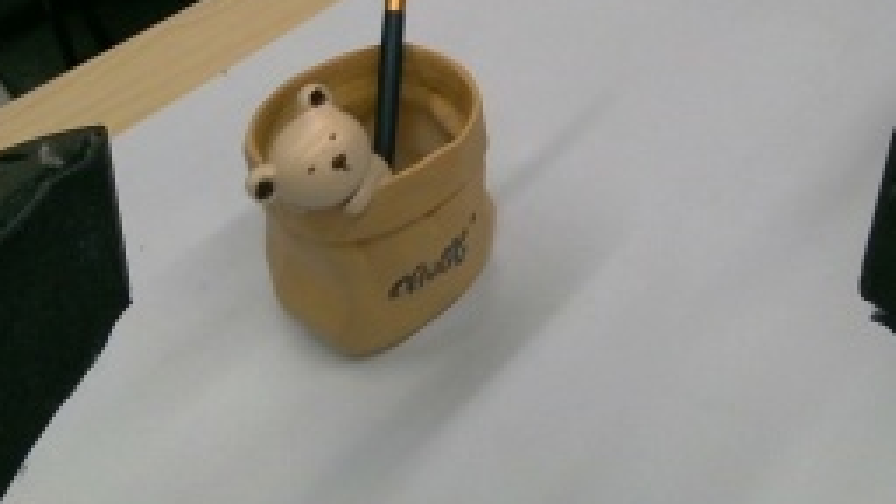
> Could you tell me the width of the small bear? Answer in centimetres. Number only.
3.2
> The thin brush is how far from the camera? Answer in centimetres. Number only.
25.6
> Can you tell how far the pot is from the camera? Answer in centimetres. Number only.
23.0
